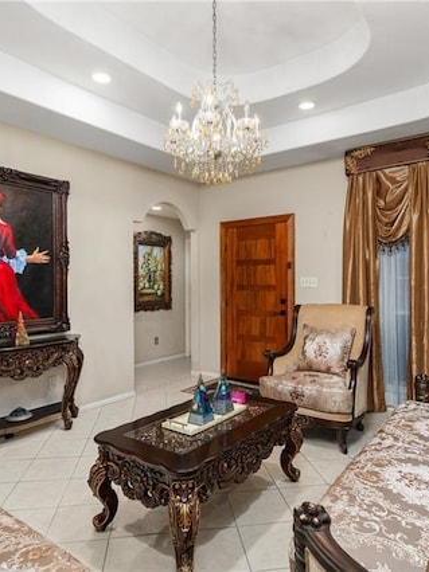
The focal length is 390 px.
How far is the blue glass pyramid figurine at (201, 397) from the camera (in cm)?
217.0
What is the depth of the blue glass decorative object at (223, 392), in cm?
231.8
